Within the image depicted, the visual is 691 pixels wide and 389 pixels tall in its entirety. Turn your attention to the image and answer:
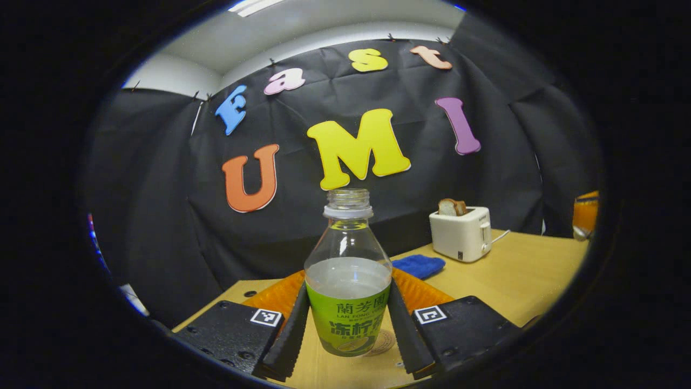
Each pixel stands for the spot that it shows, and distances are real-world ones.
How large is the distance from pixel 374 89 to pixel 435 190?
0.549 metres

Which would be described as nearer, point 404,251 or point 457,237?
point 457,237

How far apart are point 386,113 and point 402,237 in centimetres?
54.4

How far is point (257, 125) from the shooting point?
0.648 m

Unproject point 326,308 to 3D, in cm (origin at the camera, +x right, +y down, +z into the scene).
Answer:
(-1.2, 8.1, 8.8)

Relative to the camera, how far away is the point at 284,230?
1.925 ft

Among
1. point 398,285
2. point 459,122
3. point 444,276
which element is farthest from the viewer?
point 459,122

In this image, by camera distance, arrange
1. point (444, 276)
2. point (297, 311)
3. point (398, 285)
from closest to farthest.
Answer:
point (297, 311) < point (398, 285) < point (444, 276)

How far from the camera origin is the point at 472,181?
580mm

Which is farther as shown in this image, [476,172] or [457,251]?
[476,172]

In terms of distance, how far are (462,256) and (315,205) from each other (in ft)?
1.683

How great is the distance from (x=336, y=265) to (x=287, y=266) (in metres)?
0.604

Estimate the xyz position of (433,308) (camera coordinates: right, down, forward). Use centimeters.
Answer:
(4.5, 6.5, 6.2)

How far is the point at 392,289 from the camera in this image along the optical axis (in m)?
0.099

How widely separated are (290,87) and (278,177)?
505mm

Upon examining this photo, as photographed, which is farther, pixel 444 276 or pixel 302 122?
pixel 302 122

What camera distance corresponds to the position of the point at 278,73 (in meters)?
0.655

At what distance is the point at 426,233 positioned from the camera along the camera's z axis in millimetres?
588

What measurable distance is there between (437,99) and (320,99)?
51.3 centimetres

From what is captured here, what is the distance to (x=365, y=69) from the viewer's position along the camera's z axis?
61.5 cm

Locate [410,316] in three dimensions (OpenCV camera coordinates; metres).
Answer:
(0.032, 0.068, 0.063)

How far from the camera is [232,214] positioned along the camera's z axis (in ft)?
1.948

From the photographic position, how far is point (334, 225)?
10.6 centimetres
